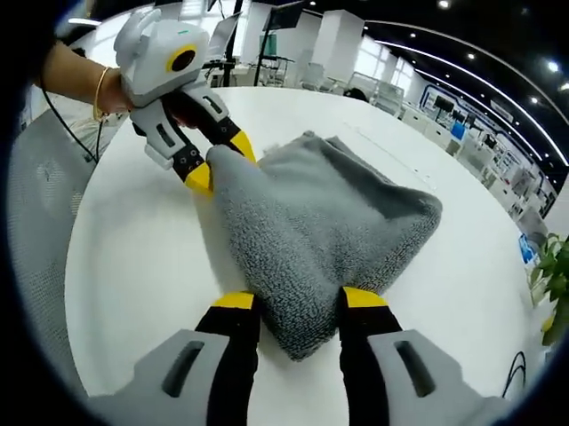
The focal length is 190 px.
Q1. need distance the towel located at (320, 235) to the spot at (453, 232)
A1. approx 25.3 cm

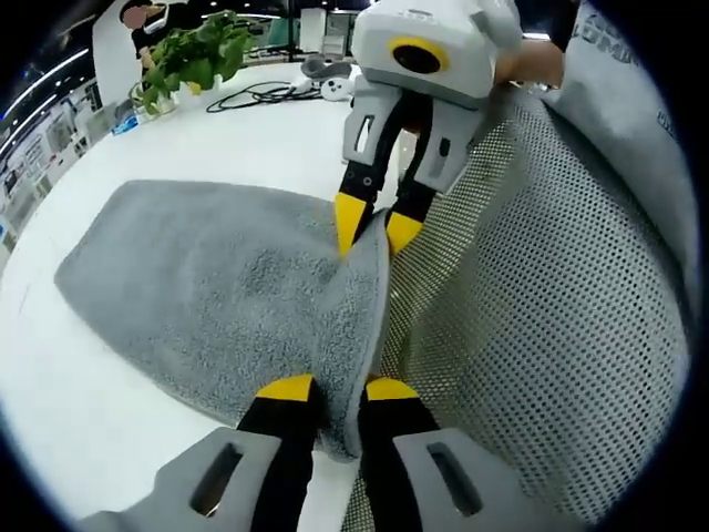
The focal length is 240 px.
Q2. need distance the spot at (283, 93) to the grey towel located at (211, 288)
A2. approx 57.8 cm

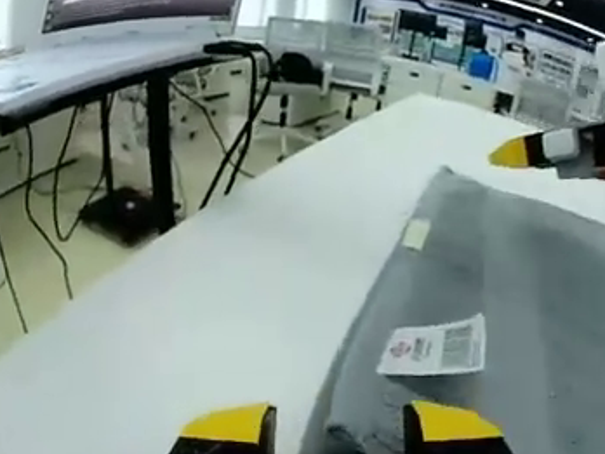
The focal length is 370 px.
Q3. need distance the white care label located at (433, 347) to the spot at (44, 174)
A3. approx 279.2 cm

